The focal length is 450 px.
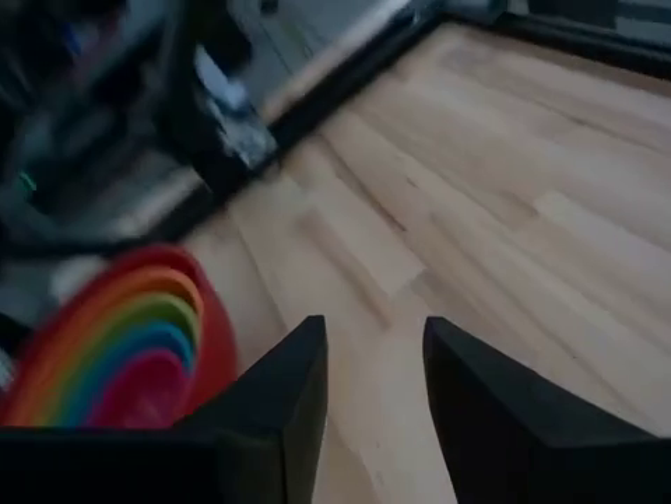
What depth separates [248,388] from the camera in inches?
2.69

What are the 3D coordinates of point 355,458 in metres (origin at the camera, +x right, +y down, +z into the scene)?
(0.014, 0.147, 0.320)

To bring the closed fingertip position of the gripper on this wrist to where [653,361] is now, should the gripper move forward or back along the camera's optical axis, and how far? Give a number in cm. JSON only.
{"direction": "forward", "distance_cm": 15.5}

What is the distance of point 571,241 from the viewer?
1.100ft

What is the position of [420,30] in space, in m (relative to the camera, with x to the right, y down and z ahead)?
(0.114, -0.301, 0.613)

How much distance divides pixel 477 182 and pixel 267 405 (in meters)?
0.388

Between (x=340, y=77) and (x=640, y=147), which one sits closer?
(x=640, y=147)

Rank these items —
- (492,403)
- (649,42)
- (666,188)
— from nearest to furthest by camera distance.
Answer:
(492,403), (666,188), (649,42)

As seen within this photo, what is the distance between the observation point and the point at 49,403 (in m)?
0.401

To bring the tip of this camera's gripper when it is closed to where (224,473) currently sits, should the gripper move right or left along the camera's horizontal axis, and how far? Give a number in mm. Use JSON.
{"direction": "left", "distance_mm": 19}

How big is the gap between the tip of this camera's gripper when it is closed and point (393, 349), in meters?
0.256

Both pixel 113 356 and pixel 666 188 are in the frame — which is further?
pixel 113 356

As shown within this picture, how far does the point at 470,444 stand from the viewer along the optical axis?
0.257ft

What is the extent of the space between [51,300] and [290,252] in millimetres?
422

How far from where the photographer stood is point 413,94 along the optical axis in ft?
1.796

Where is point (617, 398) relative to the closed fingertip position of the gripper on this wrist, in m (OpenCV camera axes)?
(0.155, 0.067, 0.154)

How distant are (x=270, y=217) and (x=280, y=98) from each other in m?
0.241

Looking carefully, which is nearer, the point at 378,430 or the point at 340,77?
the point at 378,430

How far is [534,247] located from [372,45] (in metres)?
0.419

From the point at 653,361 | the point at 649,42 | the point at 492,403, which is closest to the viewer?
the point at 492,403

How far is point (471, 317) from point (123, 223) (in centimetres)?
60.2

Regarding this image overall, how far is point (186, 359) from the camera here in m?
0.372

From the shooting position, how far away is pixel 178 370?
38.3cm

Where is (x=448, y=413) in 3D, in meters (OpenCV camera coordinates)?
(0.022, 0.032, 0.089)

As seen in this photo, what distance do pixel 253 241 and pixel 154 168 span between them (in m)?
0.334

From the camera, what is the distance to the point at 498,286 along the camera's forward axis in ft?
1.127

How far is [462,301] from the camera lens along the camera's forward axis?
0.352m
